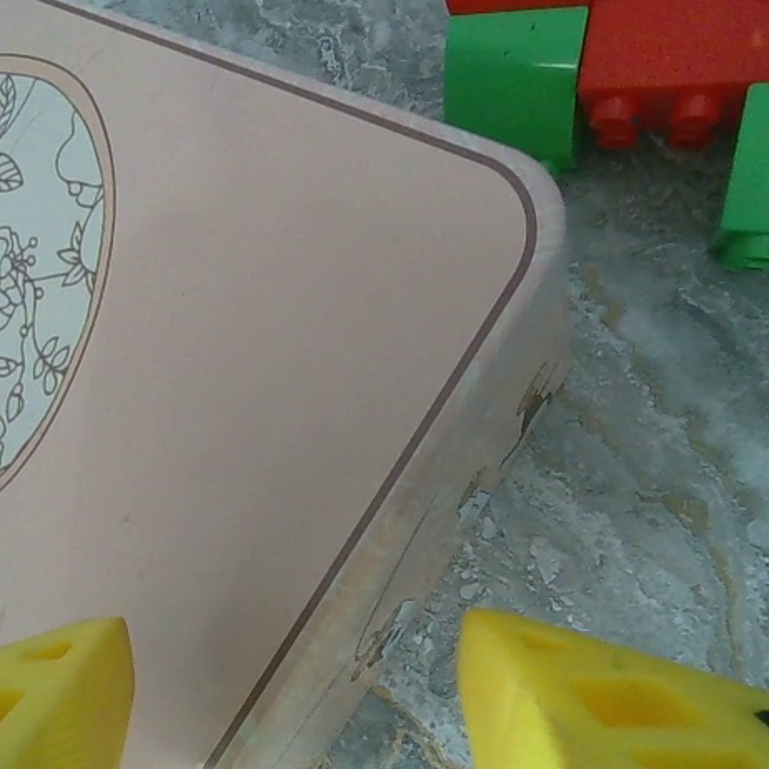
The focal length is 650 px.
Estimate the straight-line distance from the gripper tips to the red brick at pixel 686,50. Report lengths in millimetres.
142 mm
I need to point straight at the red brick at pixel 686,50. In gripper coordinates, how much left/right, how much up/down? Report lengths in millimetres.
right 83 mm, then up 81 mm
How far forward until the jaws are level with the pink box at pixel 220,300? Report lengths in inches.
1.6 in
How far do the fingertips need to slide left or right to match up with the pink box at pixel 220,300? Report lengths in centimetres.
left 1.3 cm
